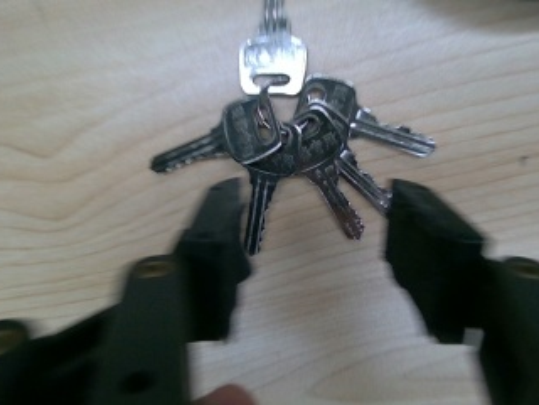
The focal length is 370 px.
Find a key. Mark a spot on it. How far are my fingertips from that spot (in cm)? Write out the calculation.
Where the fingertips would meet: pixel (310, 227), depth ~ 11.4 cm
Key: pixel (273, 53), depth ~ 12.9 cm
Ahead = object depth - fingertip depth = 12.9 - 11.4 = 1.5 cm
Right of the fingertips ~ -1.2 cm
Down from the fingertips ~ -6.0 cm
Distance = sqrt(ahead**2 + right**2 + down**2) = sqrt(1.5**2 + (-1.2)**2 + (-6.0)**2) = 6.3 cm
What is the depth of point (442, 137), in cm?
13.2
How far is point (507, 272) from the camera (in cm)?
6.8
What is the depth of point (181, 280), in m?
0.069
